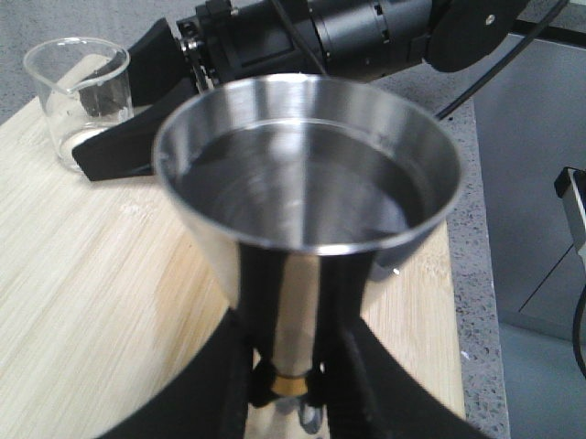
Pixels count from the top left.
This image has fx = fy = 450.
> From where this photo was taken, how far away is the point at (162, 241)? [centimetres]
roughly 23.0 centimetres
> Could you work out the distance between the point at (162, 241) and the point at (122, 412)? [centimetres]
roughly 8.4 centimetres
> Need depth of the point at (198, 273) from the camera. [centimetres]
roughly 21.8 centimetres
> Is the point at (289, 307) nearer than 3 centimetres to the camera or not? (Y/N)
N
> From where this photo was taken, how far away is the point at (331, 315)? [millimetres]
roughly 83 millimetres
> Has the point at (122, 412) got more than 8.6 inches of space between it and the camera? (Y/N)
N
